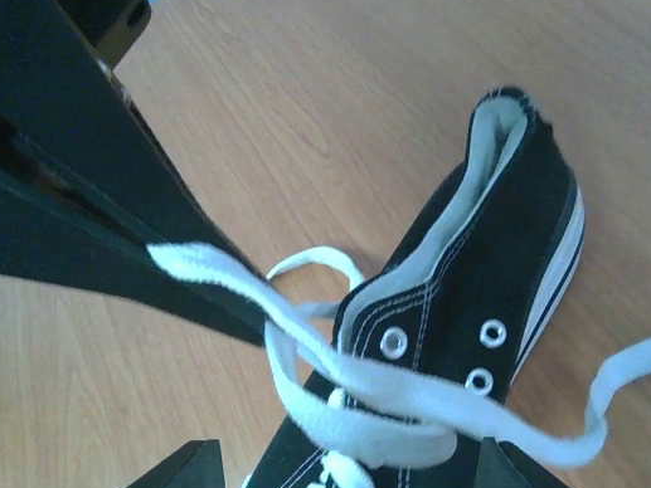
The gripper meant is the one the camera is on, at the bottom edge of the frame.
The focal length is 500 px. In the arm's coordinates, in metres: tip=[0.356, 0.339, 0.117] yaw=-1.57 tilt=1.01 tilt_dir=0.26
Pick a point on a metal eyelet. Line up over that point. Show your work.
Metal eyelet: at (491, 332)
Where the gripper would land: (353, 470)
Offset right in the image ≈ 0.024 m
Offset up in the image ≈ 0.054 m
Image right, in the arm's axes = (cos(yaw), sin(yaw)) = (cos(-1.57), sin(-1.57)) = (0.001, -1.000)
Image up, in the arm's axes = (-sin(yaw), cos(yaw)) = (1.000, 0.001)
Move = offset right * image right + offset up * image up = 0.024 * (0.001, -1.000) + 0.054 * (1.000, 0.001) = (0.054, -0.024) m
Goal = tip + move = (0.356, 0.339) + (0.054, -0.024) = (0.410, 0.315) m
Distance to move = sqrt(0.054^2 + (-0.024)^2) = 0.059 m
Already lined up (within 0.02 m)? 0.059 >= 0.02, so no
